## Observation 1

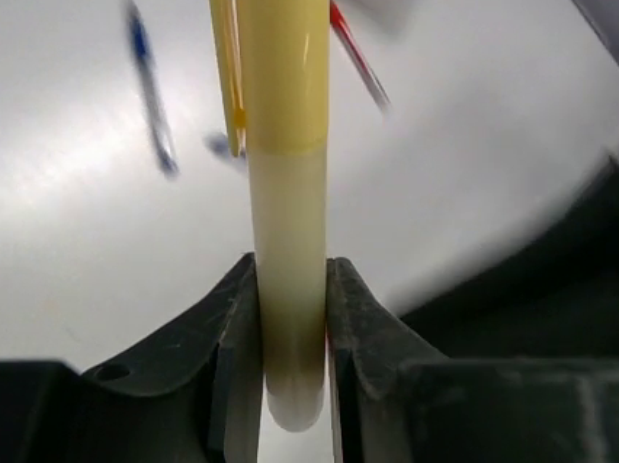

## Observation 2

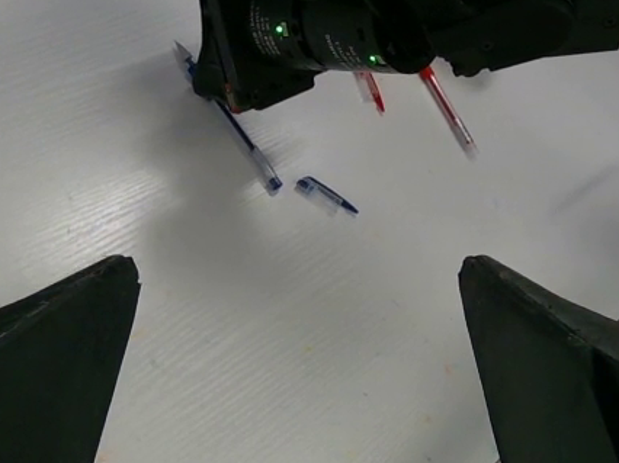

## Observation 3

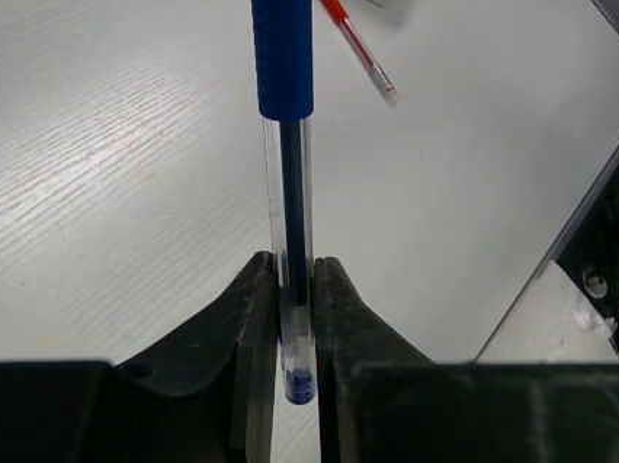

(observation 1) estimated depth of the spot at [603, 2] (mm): 704
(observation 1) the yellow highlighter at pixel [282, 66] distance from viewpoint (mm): 82
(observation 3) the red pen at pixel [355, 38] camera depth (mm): 463
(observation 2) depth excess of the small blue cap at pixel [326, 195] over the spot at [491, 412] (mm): 298
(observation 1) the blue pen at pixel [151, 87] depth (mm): 407
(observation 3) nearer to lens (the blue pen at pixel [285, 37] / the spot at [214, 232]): blue pen at pixel [285, 37]
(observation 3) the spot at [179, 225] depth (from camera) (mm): 359
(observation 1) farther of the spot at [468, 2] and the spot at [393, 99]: spot at [468, 2]
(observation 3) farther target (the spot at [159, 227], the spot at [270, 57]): spot at [159, 227]
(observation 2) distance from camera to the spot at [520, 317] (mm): 106
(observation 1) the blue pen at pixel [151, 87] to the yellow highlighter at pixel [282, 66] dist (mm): 352
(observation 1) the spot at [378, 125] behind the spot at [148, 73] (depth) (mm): 82
